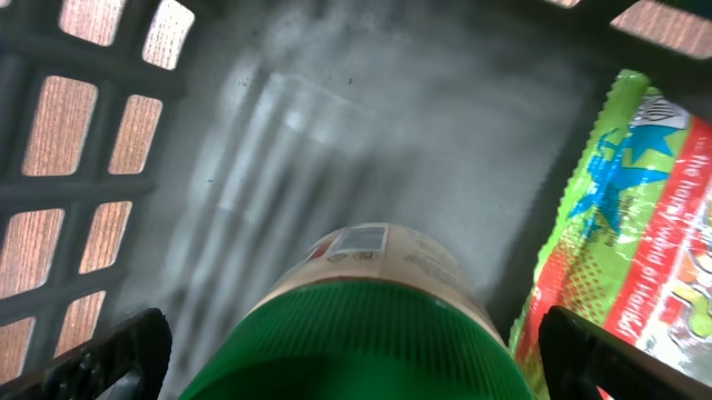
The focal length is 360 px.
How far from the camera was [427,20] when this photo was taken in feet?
0.386

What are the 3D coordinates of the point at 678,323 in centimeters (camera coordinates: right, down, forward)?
(8.4, 3.2, 9.4)

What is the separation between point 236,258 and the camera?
139 millimetres

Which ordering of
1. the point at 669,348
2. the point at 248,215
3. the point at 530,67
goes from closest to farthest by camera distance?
1. the point at 669,348
2. the point at 530,67
3. the point at 248,215

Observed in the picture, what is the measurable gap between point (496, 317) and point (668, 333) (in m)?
0.047

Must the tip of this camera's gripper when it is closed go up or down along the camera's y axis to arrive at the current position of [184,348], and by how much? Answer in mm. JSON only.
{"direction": "down", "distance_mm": 27}

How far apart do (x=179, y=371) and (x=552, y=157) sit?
0.539ft

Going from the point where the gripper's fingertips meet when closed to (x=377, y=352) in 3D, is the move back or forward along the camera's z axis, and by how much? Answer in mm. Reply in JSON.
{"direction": "back", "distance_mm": 42}

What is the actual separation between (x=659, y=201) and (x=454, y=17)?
0.081m

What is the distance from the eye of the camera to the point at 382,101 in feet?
0.407

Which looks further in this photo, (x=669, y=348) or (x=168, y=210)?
(x=168, y=210)

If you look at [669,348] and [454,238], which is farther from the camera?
[454,238]

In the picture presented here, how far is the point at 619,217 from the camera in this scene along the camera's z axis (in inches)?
3.98

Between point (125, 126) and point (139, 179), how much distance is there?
0.069 feet

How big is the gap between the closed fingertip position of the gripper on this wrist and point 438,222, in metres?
0.050

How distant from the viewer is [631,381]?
64 mm

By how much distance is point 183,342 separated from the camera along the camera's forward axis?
5.77 inches

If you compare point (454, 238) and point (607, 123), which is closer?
point (607, 123)

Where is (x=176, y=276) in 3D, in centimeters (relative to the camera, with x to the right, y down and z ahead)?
(-7.2, 3.0, 14.3)

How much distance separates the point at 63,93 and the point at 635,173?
15.1 centimetres

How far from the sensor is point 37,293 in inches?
4.05

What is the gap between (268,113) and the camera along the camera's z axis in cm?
13.0

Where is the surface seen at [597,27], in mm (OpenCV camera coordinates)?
(65, -47, 97)

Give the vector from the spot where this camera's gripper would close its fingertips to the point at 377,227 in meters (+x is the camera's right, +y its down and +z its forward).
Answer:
(0.008, -0.025, 0.024)

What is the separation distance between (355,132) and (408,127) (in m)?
0.019

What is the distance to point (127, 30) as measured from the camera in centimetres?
9.3

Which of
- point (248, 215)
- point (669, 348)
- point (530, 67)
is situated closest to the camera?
point (669, 348)
